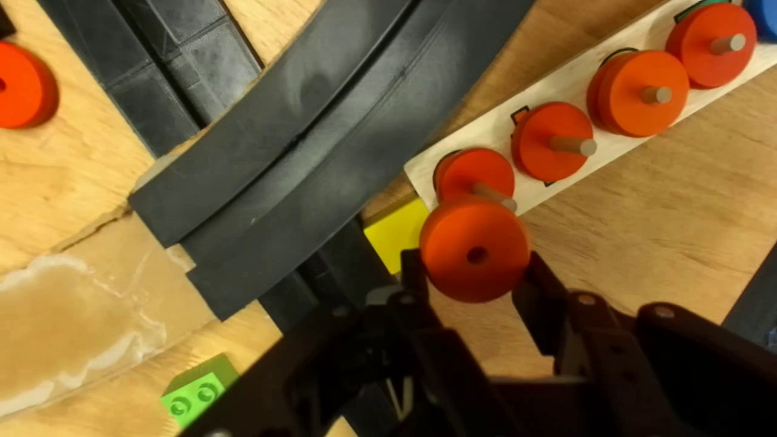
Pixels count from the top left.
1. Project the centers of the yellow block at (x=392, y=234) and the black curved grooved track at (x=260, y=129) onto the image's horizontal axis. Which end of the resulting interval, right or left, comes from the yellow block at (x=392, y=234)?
right
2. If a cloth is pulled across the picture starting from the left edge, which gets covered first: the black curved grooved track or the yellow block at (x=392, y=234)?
the black curved grooved track
